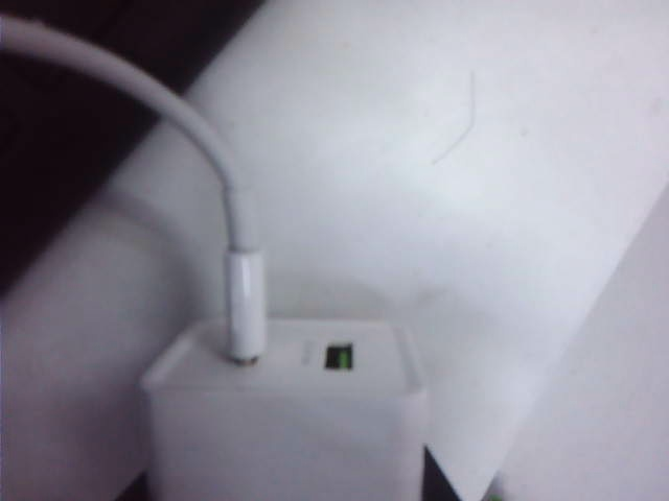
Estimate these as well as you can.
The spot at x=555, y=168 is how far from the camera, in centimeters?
10.1 cm
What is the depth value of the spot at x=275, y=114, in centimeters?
9.3 cm
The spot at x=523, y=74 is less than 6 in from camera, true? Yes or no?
Yes
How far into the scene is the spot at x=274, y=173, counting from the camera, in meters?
0.095 m
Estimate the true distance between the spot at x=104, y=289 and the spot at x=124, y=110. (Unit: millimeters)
37 mm
